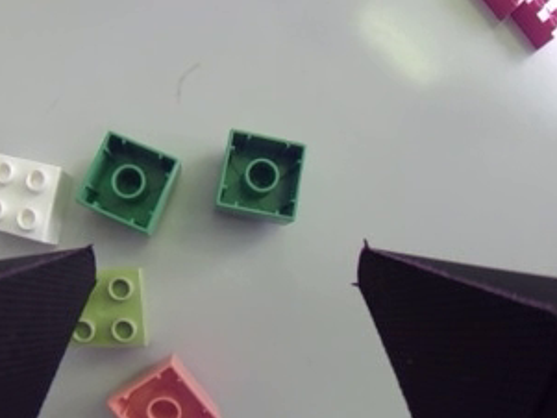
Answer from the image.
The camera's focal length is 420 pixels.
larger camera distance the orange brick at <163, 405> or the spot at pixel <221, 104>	the spot at pixel <221, 104>
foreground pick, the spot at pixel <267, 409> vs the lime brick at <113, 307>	the lime brick at <113, 307>
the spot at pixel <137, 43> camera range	18.3 cm
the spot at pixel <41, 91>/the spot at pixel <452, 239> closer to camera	the spot at pixel <41, 91>
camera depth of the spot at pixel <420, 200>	19.9 cm
